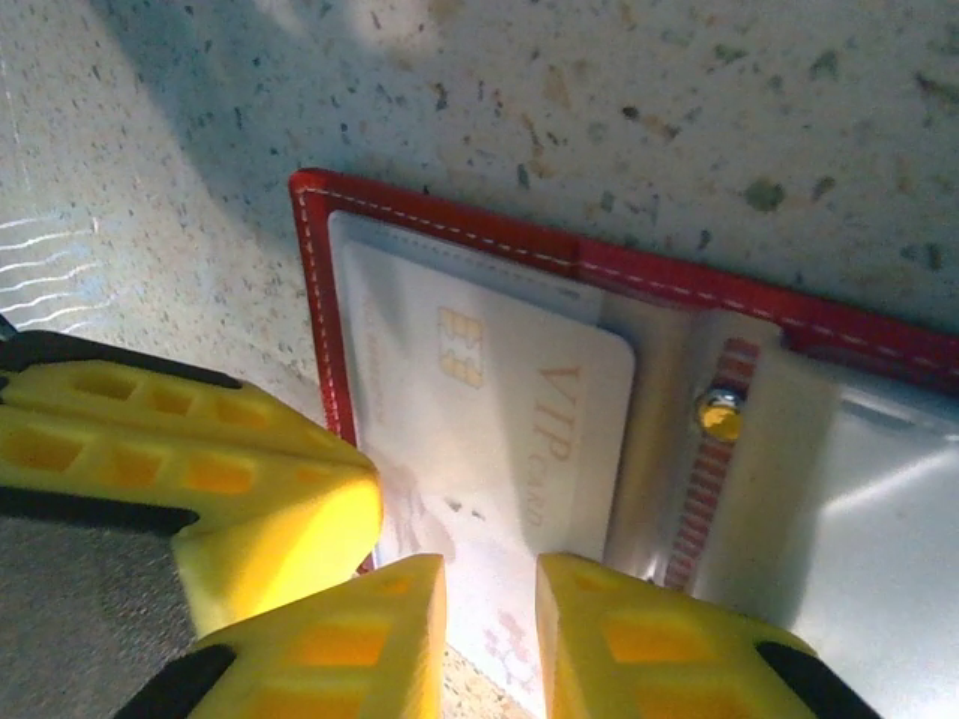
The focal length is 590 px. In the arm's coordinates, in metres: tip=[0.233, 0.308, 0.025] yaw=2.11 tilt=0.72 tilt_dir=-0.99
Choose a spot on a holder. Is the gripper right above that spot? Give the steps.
Holder: pixel (450, 225)
Going straight down, the gripper lands at: (521, 555)
Gap right in the picture ≈ -0.016 m
Gap up in the picture ≈ 0.053 m
Picture right, in the arm's axes = (cos(yaw), sin(yaw)) = (cos(2.11), sin(2.11)) = (-0.513, 0.858)
Picture up, in the arm's axes = (-sin(yaw), cos(yaw)) = (-0.858, -0.513)
Move = gap right × picture right + gap up × picture up = -0.016 × (-0.513, 0.858) + 0.053 × (-0.858, -0.513) = (-0.037, -0.041) m
Target = tip + move = (0.233, 0.308) + (-0.037, -0.041) = (0.196, 0.267) m
Distance to move = √((-0.037)² + (-0.041)²) = 0.055 m
Lined up (within 0.02 m)? 0.055 ≥ 0.02, so no
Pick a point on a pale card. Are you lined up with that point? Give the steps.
Pale card: pixel (510, 405)
Going straight down, the gripper lands at: (521, 555)
Gap right in the picture ≈ -0.002 m
Gap up in the picture ≈ 0.029 m
Picture right, in the arm's axes = (cos(yaw), sin(yaw)) = (cos(2.11), sin(2.11)) = (-0.513, 0.858)
Picture up, in the arm's axes = (-sin(yaw), cos(yaw)) = (-0.858, -0.513)
Move = gap right × picture right + gap up × picture up = -0.002 × (-0.513, 0.858) + 0.029 × (-0.858, -0.513) = (-0.024, -0.017) m
Target = tip + move = (0.233, 0.308) + (-0.024, -0.017) = (0.209, 0.291) m
Distance to move = √((-0.024)² + (-0.017)²) = 0.029 m
Lined up (within 0.02 m)? 0.029 ≥ 0.02, so no
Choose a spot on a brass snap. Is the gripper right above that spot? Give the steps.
Brass snap: pixel (721, 415)
Going straight down, the gripper lands at: (521, 555)
Gap right in the picture ≈ 0.026 m
Gap up in the picture ≈ 0.038 m
Picture right, in the arm's axes = (cos(yaw), sin(yaw)) = (cos(2.11), sin(2.11)) = (-0.513, 0.858)
Picture up, in the arm's axes = (-sin(yaw), cos(yaw)) = (-0.858, -0.513)
Move = gap right × picture right + gap up × picture up = 0.026 × (-0.513, 0.858) + 0.038 × (-0.858, -0.513) = (-0.046, 0.003) m
Target = tip + move = (0.233, 0.308) + (-0.046, 0.003) = (0.187, 0.311) m
Distance to move = √((-0.046)² + 0.003²) = 0.046 m
Lined up (within 0.02 m)? 0.046 ≥ 0.02, so no
